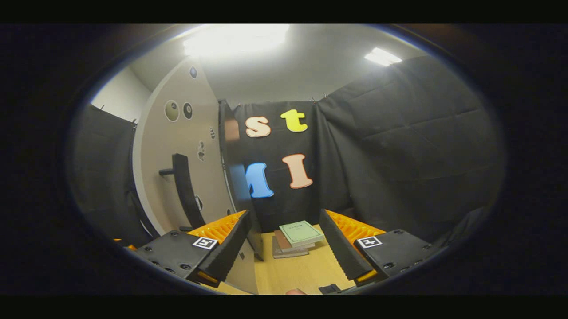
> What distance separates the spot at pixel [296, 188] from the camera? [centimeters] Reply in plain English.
In this image, the depth of the spot at pixel [296, 188] is roughly 97.0 cm.
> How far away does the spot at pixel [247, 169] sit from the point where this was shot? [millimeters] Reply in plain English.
In this image, the depth of the spot at pixel [247, 169] is roughly 939 mm.
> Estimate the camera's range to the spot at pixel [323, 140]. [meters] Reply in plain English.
The camera sees the spot at pixel [323, 140] at a depth of 0.967 m.
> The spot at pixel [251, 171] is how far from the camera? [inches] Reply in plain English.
The spot at pixel [251, 171] lies at roughly 37.1 in from the camera.
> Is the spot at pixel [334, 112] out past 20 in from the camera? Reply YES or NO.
YES.
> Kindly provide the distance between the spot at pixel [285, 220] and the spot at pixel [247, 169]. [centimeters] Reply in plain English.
Measured point to point, the spot at pixel [285, 220] and the spot at pixel [247, 169] are 46.0 cm apart.
